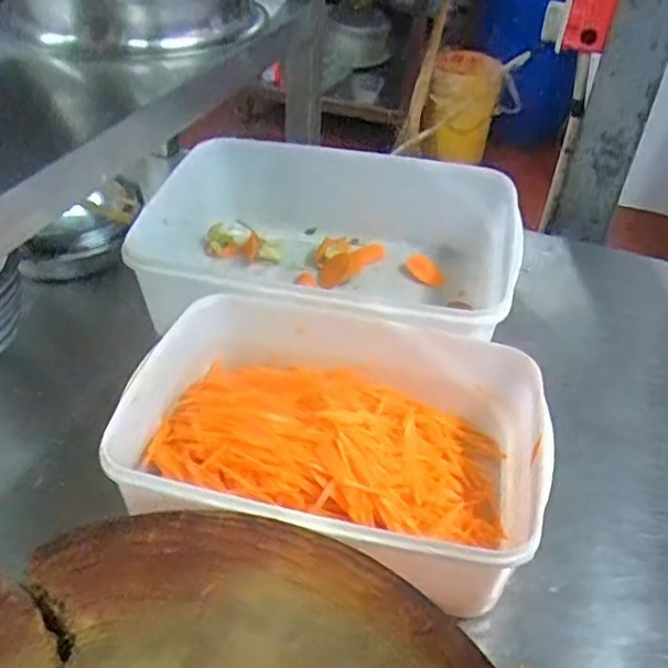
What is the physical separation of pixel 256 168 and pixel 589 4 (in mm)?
451

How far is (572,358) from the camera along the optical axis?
0.76 meters

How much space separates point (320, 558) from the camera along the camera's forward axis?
1.490 feet

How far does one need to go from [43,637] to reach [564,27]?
87.0cm

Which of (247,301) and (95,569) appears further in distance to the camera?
(247,301)

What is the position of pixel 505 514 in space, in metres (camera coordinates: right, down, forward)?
(0.143, 0.151, 0.590)

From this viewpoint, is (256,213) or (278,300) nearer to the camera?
(278,300)

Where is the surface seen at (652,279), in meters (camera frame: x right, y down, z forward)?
(0.391, -0.067, 0.867)

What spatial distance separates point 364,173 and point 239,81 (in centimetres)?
34.7

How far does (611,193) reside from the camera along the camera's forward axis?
1.01 metres

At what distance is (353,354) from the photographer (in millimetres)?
668

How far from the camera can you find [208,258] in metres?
0.86

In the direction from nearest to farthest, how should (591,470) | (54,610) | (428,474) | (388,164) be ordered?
(54,610) → (428,474) → (591,470) → (388,164)

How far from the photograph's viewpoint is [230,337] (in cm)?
67.7

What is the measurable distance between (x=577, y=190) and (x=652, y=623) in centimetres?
64.1

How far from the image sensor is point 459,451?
635mm

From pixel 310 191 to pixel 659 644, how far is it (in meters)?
0.61

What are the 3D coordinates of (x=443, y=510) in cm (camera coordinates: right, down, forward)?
(8.6, 13.9, 55.4)

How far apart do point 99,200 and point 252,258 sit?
200 mm

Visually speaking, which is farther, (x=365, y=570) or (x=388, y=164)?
(x=388, y=164)

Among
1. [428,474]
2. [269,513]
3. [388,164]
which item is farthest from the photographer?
[388,164]

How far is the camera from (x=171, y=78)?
0.74m

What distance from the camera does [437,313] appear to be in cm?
63.1
